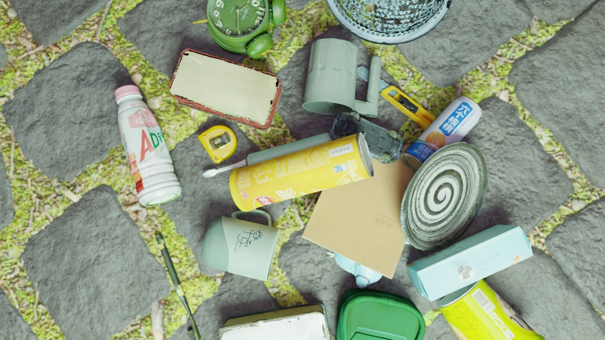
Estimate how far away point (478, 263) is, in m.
0.65
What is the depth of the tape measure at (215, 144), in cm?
72.0
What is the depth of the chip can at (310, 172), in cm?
66.2
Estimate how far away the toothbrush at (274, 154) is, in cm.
71.7
